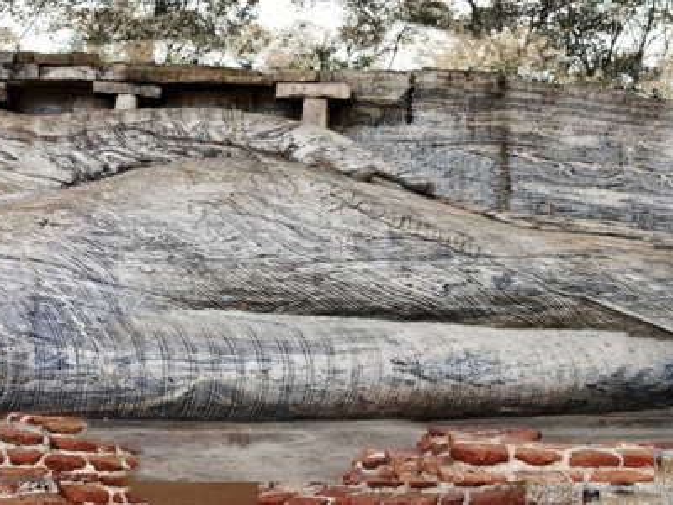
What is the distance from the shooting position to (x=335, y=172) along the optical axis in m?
6.68

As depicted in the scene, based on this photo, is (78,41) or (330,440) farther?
(78,41)

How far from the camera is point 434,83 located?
7.55 metres

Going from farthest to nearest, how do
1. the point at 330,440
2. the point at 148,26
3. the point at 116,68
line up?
the point at 148,26 > the point at 116,68 > the point at 330,440

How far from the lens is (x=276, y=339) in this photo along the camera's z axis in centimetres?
619

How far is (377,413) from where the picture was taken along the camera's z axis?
6184 millimetres

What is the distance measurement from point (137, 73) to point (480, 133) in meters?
1.43

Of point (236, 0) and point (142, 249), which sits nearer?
point (142, 249)

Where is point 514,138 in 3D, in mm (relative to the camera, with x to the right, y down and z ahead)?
(726, -466, 7520)

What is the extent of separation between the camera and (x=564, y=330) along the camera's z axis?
6353 mm

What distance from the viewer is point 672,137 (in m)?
7.50

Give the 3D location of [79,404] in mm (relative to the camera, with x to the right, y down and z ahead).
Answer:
(-864, 514, 6078)

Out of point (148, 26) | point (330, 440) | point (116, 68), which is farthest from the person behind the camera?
point (148, 26)

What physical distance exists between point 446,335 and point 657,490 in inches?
43.1

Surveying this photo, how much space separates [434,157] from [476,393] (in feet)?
5.20

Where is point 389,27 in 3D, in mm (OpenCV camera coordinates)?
(336, -1431, 11611)

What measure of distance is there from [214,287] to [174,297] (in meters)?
0.14

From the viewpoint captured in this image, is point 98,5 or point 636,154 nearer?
point 636,154

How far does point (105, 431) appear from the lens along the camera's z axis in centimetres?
589

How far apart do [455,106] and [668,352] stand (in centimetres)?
171

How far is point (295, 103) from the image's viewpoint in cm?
751

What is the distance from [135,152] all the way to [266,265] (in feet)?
2.65

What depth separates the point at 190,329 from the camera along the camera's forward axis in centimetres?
619
